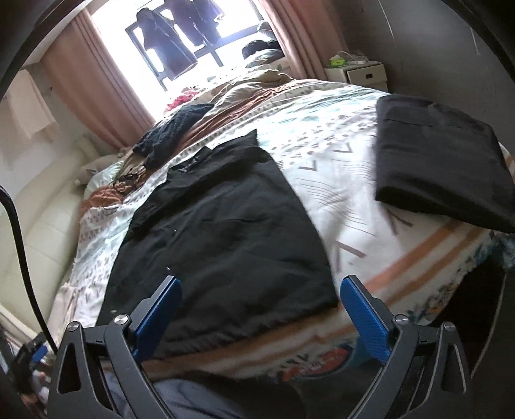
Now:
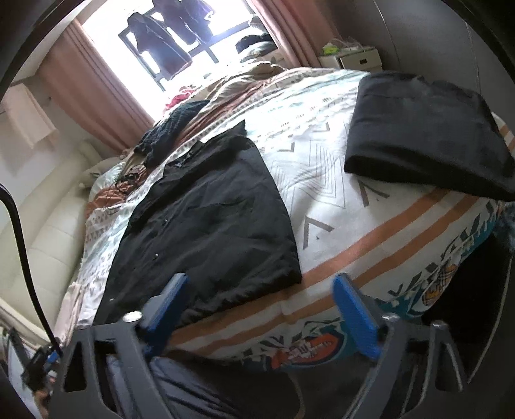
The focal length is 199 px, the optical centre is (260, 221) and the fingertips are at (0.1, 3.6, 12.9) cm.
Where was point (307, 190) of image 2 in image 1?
[336, 214]
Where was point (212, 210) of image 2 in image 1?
[232, 226]
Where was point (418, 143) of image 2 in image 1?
[441, 176]
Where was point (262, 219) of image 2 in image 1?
[294, 241]
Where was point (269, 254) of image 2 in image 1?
[307, 280]
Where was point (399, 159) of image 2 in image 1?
[427, 192]
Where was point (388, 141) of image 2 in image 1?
[415, 173]
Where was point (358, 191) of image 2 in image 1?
[387, 220]
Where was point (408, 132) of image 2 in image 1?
[431, 165]
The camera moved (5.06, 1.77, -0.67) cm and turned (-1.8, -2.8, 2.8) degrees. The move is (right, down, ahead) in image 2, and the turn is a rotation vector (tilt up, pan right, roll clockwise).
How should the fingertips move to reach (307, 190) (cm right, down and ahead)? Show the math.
Match in image 1: (336, 214)
Lens distortion: too large to triangulate
Depth ≈ 25.2 cm
Right of the camera ≈ 6.1 cm
Down from the camera ≈ -4.1 cm
From the fingertips = (right, down, depth) - fingertips = (6.1, -4.1, 25.2) - (0.1, 3.6, 12.9) = (6.0, -7.7, 12.3) cm
Between the fingers? no
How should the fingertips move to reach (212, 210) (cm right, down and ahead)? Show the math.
Match in image 1: (232, 226)
Lens distortion: small
With the camera's turn undone = (232, 226) rotated by (1.8, 2.8, -2.8) degrees = (242, 221)
Shift in x = 242 - 212 = 30 px
Pixels from centre = 242 - 260 = -18 px
Depth = (focal length × move right - pixels from centre × move ahead) / shift = (199 × 5.06 - (-18) × (-0.67)) / 30 = (1006.94 - 12.06) / 30 = 994.88 / 30 = 33.2 cm
Right of the camera ≈ -8.2 cm
Down from the camera ≈ -2.0 cm
From the fingertips = (right, down, depth) - fingertips = (-8.2, -2.0, 33.2) - (0.1, 3.6, 12.9) = (-8.3, -5.6, 20.3) cm
Between the fingers? no
